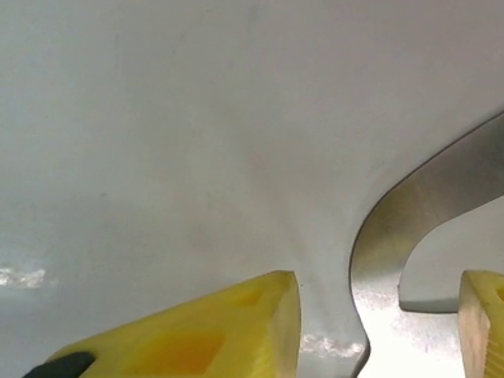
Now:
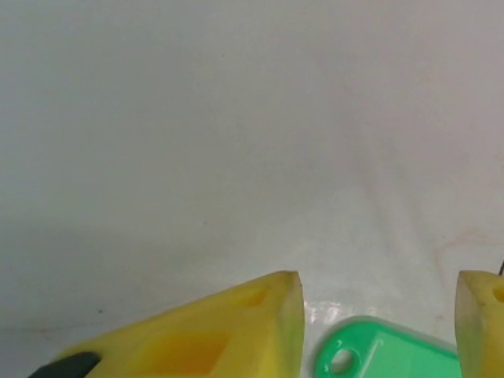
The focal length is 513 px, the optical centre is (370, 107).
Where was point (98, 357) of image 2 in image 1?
on the gripper
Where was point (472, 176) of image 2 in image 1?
out of view
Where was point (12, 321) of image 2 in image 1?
out of view
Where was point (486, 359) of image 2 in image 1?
on the gripper
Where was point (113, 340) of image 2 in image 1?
on the gripper
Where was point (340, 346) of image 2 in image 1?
out of view
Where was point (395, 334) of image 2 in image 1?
out of view
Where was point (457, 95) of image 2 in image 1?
out of view
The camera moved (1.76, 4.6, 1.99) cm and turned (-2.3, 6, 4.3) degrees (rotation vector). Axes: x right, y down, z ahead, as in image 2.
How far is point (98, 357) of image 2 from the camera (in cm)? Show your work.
In image 1: it moves with the camera, so can't triangulate
Estimated depth: about 6.3 cm
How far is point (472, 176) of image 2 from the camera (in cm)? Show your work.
In image 1: out of view, so can't triangulate
Estimated depth: about 12.9 cm
